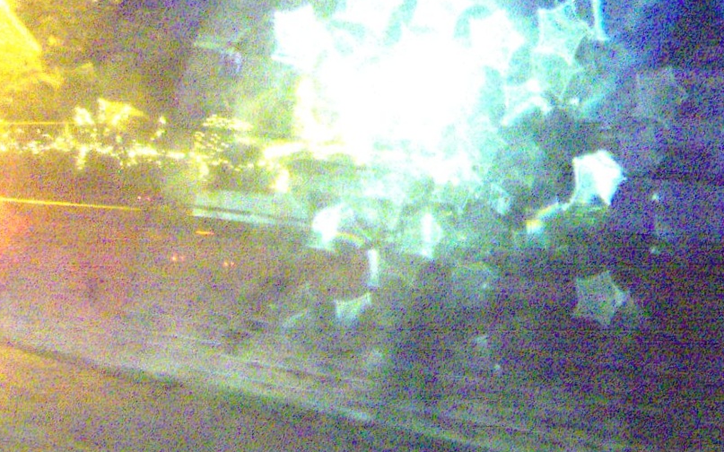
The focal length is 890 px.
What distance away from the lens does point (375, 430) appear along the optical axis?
858cm

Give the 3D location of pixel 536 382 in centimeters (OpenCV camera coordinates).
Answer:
(175, 151, 867)

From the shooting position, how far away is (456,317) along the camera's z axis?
9.06 metres

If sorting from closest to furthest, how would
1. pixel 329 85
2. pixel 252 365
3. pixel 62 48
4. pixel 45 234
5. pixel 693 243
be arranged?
pixel 252 365, pixel 693 243, pixel 45 234, pixel 329 85, pixel 62 48

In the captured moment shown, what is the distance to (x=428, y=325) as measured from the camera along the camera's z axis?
919 centimetres

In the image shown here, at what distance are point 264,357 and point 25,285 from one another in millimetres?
3719

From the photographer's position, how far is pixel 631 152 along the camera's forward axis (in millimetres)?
10892

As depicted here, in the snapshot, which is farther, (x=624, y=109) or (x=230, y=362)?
(x=624, y=109)

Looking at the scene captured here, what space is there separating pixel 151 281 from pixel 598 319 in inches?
197

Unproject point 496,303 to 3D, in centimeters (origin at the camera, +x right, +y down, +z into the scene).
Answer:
(139, 76, 895)

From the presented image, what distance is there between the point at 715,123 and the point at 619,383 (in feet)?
12.9

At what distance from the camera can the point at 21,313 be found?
11.6 m

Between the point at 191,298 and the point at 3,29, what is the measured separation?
4229 centimetres

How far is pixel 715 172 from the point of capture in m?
10.5

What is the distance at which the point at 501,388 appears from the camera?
8780 millimetres

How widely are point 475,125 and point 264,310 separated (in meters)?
3.01

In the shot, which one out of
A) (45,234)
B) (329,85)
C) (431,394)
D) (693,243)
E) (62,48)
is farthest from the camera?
(62,48)

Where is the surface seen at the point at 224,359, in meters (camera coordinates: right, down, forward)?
(-1.48, 1.41, 9.83)

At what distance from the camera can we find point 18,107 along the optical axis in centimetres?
3014

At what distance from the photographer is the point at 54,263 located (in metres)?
11.3

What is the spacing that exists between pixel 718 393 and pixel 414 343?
307cm

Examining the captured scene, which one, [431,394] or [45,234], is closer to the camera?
[431,394]

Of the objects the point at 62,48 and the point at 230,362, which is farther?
the point at 62,48
